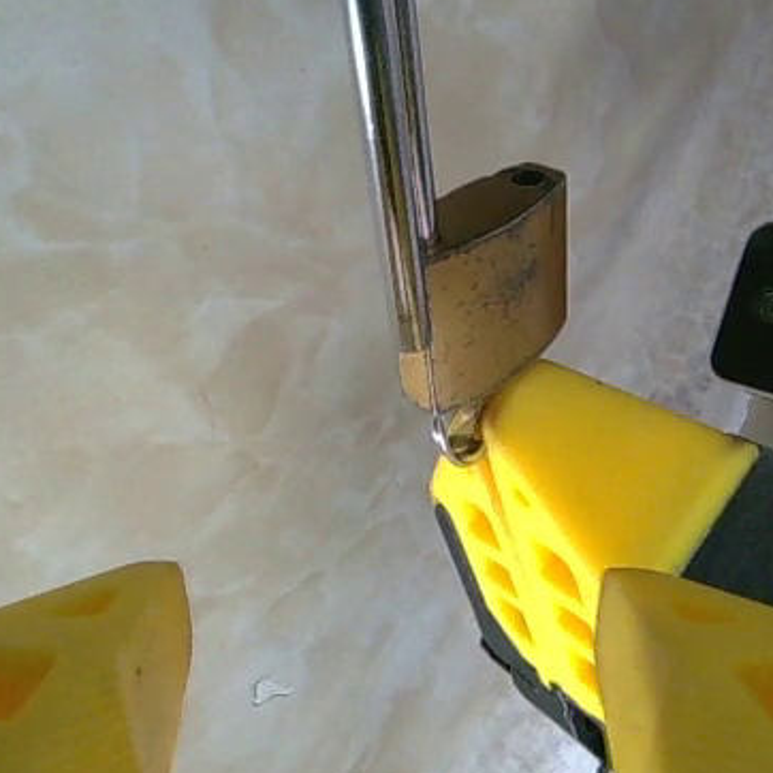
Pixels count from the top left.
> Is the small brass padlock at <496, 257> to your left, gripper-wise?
no
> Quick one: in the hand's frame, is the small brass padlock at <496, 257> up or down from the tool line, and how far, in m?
up 0.026 metres
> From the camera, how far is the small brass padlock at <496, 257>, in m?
0.115 metres
